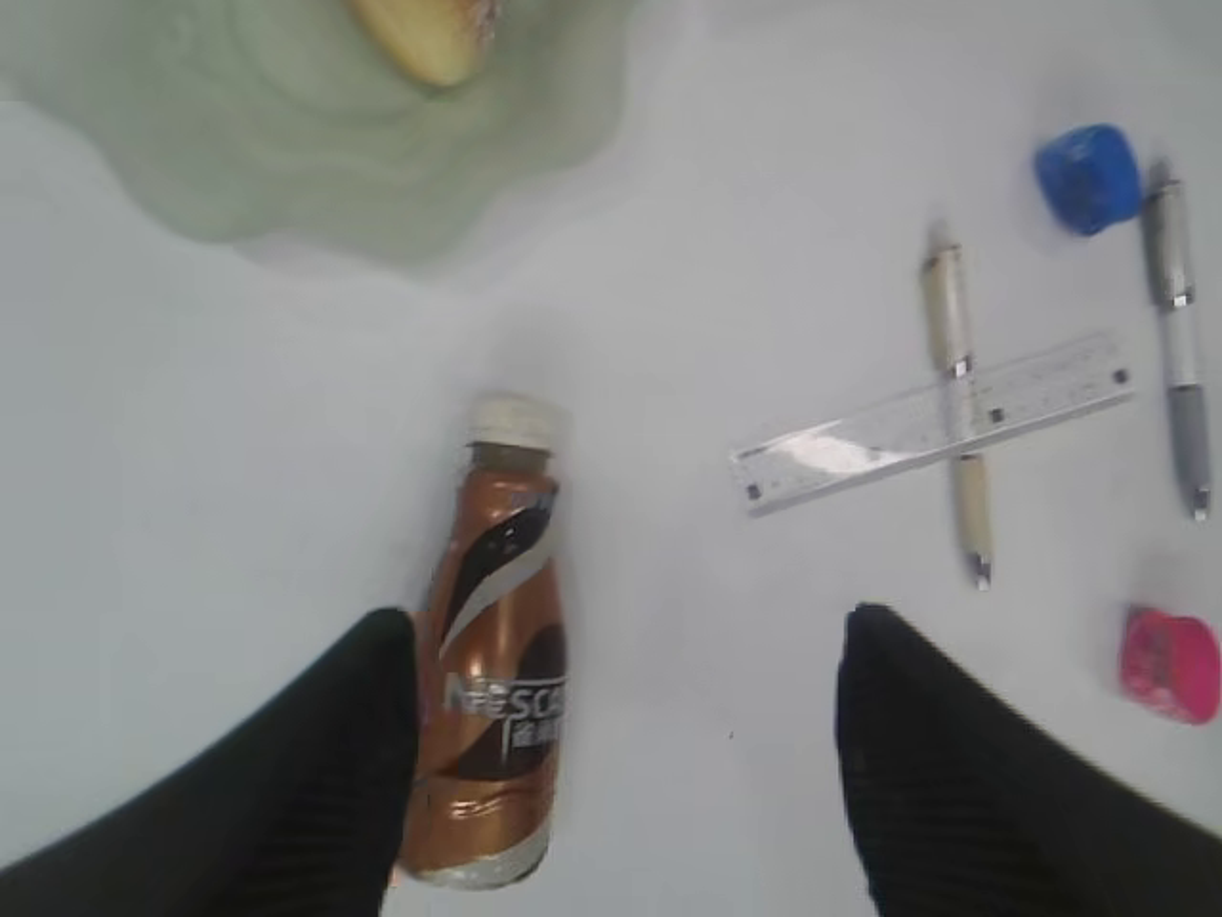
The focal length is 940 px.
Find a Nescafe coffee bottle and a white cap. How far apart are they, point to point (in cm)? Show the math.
Nescafe coffee bottle: pixel (493, 669), depth ≈ 30.9 cm
White cap: pixel (520, 421), depth ≈ 32.9 cm
Difference across the image ≈ 8.2 cm
Depth difference = 32.9 - 30.9 = 2.0 cm
Total distance = √(difference across the image² + depth difference²) = √(8.2² + 2.0²) = 8.4 cm
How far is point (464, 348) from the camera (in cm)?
36.4
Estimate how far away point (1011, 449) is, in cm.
38.5
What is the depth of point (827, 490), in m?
0.38
